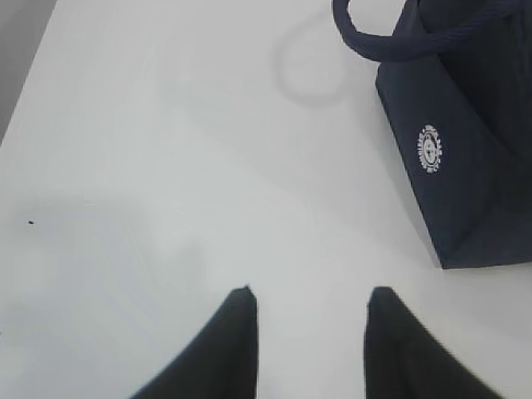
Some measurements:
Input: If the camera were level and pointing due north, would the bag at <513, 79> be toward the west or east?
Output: east
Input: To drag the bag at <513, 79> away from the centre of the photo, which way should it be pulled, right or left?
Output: right
